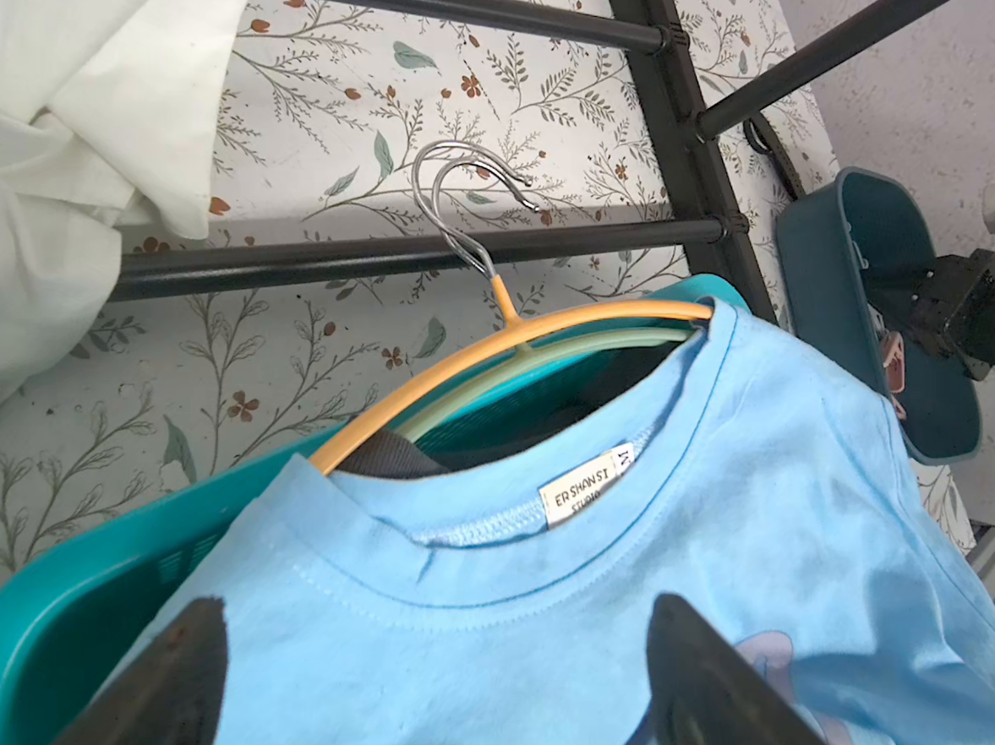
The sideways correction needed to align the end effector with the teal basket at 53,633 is 0.097 metres to the left.
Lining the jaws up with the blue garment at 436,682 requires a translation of 0.004 metres to the left and 0.077 metres down.
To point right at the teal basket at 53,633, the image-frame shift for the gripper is down.
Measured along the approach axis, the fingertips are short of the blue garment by 0.038 metres.
